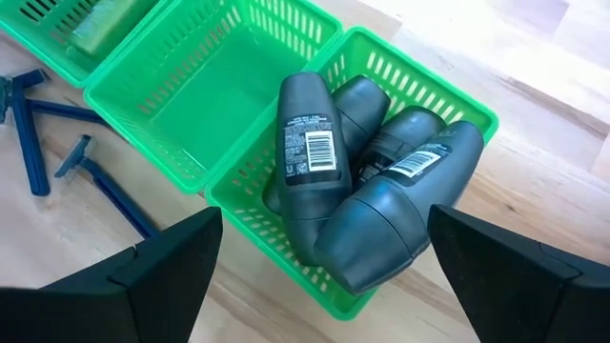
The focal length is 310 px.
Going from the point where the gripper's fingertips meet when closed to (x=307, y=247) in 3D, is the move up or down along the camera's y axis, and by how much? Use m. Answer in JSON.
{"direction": "down", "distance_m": 0.024}

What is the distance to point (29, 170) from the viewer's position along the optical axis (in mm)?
250

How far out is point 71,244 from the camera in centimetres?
24.3

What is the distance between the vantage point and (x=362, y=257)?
0.138m

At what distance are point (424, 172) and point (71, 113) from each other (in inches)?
11.21

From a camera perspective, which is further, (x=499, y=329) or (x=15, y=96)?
(x=15, y=96)

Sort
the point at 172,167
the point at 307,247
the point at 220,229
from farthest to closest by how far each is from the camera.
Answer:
1. the point at 172,167
2. the point at 307,247
3. the point at 220,229

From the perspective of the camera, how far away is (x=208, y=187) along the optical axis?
0.185 metres

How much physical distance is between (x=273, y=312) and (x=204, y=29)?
0.748 feet

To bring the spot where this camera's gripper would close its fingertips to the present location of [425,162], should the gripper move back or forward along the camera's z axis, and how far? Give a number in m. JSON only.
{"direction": "forward", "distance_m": 0.046}

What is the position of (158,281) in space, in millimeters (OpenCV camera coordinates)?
(-32, 24, 67)

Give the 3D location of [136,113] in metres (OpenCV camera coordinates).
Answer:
(-0.133, -0.045, 0.244)

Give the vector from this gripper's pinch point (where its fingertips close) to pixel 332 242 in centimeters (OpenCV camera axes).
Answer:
(0.2, 1.4, 3.4)

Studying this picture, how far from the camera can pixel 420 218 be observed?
0.461ft

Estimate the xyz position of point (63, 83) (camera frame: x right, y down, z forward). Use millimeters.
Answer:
(-219, -80, 278)

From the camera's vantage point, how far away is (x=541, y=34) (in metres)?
0.255

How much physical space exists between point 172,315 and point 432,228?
0.085 m

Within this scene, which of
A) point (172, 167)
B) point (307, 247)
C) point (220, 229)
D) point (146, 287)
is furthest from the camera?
point (172, 167)

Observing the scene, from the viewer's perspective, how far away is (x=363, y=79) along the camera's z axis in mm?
212

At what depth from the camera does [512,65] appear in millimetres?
251

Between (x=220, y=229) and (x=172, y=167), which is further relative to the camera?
(x=172, y=167)

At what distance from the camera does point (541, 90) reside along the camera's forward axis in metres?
0.244

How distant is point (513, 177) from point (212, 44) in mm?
265

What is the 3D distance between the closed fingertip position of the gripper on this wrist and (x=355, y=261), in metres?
0.038

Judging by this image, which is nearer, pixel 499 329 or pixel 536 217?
pixel 499 329

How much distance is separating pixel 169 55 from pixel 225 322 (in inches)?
8.11

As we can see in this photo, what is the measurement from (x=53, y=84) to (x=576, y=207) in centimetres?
44.1
